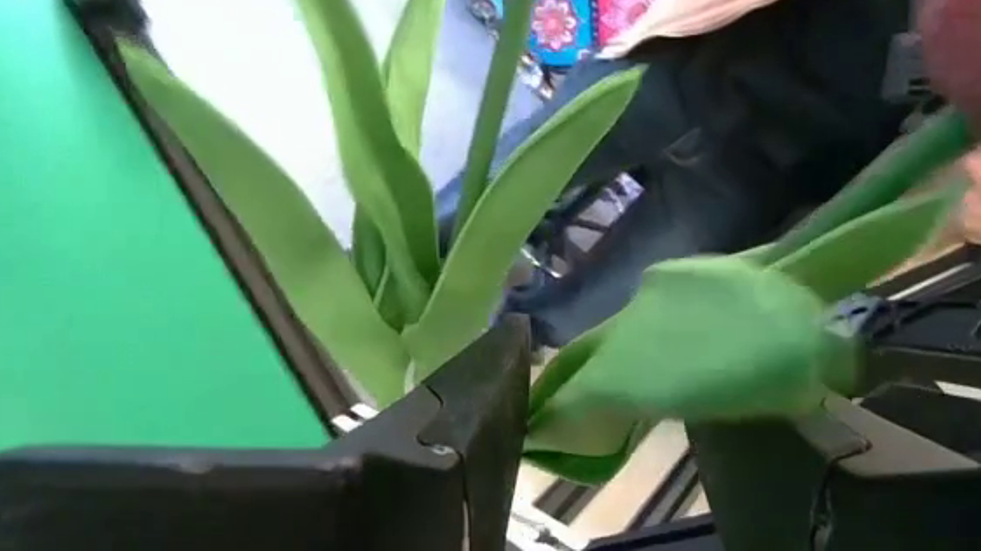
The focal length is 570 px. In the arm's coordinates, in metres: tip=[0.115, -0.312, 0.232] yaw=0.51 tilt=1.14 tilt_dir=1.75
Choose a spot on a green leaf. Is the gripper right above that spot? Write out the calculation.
Green leaf: at (706, 351)
Where the gripper would land: (265, 547)
Gap right in the picture ≈ -0.009 m (measured parallel to the ground, though from here the point appears right of the landing spot)
Gap up in the picture ≈ -0.020 m (measured parallel to the ground, though from here the point appears above the landing spot)
Picture right, in the arm's axes = (cos(yaw), sin(yaw)) = (cos(0.51), sin(0.51)) = (0.873, 0.488)
Picture up, in the arm's axes = (-sin(yaw), cos(yaw)) = (-0.488, 0.873)
Move = gap right * picture right + gap up * picture up = -0.009 * (0.873, 0.488) + (-0.020) * (-0.488, 0.873) = (0.002, -0.022) m
Target = tip + move = (0.115, -0.312) + (0.002, -0.022) = (0.117, -0.334) m
Length of the move = sqrt(0.002^2 + (-0.022)^2) = 0.022 m
Lined up (within 0.02 m)? 0.022 >= 0.02, so no
